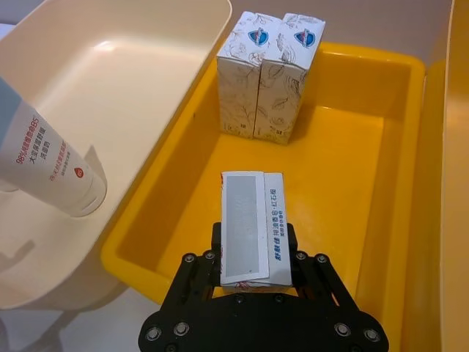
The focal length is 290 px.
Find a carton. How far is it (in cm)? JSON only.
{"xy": [287, 61], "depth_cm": 20.7}
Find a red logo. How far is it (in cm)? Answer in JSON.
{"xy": [78, 170], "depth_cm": 25.2}
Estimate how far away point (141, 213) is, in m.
0.202
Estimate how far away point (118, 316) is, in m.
0.234
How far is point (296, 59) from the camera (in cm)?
20.8
